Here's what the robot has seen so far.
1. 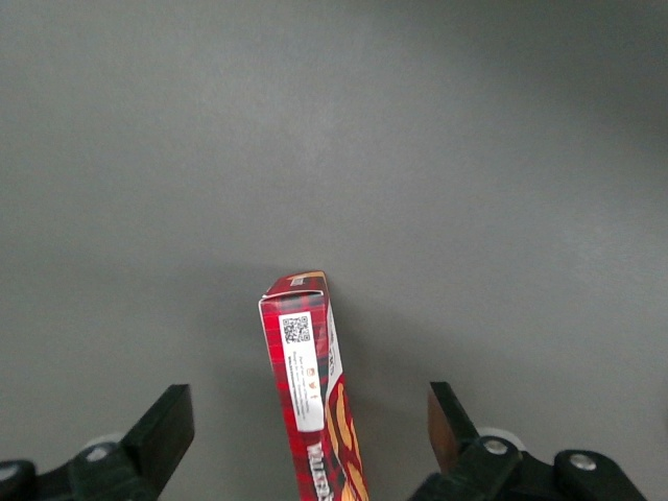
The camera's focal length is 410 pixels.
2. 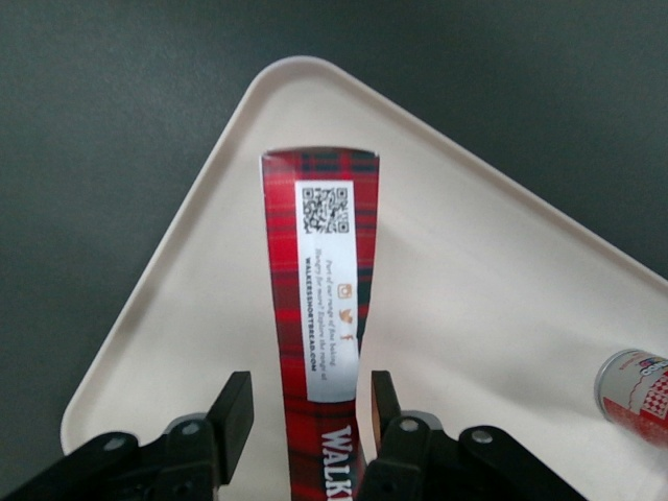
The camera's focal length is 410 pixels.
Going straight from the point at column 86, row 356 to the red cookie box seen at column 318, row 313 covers 17 cm.
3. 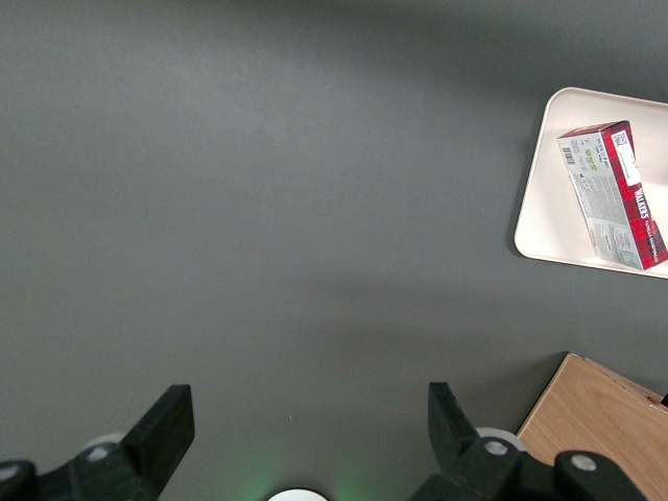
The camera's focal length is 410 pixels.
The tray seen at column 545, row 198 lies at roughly 65 cm from the camera.
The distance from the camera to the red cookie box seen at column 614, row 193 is 56 cm.
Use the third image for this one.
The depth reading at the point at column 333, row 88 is 61 cm.
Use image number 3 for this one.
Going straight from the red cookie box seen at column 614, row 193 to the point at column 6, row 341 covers 98 cm.
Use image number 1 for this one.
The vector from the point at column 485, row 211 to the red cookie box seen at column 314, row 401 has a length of 21 cm.
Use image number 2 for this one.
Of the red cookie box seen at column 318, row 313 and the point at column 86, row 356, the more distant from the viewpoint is the point at column 86, row 356.
